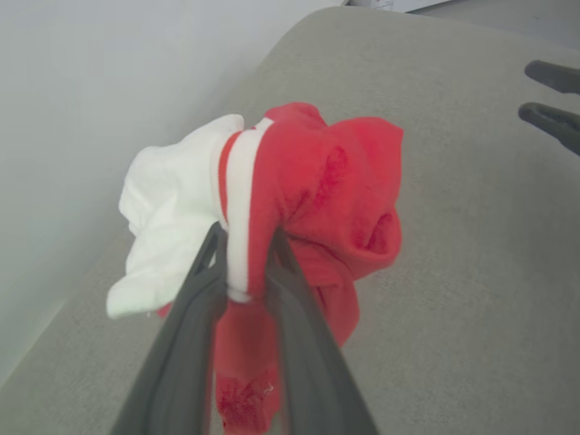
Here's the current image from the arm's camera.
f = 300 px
camera to the point at (422, 360) distance pls
(Unit: cm) -> ~26.0 centimetres
Guess how far the point at (228, 51) is from the lens. (Unit: cm) -> ~53.2 centimetres
What is the depth value of the point at (537, 227), in cm? -> ~32.0 centimetres
Distance of the point at (438, 43) from the lens, in cm? -> ~48.4 centimetres
Need depth of the point at (34, 181) from the camera. (Unit: cm) -> ~35.9 centimetres
